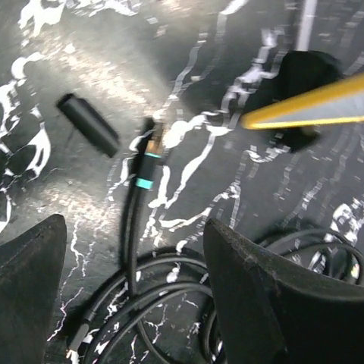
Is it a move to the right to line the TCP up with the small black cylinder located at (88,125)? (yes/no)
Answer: no
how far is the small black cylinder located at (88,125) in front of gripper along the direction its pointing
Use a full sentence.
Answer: The axial distance from the jaws to the small black cylinder located at (88,125) is 6.2 centimeters.
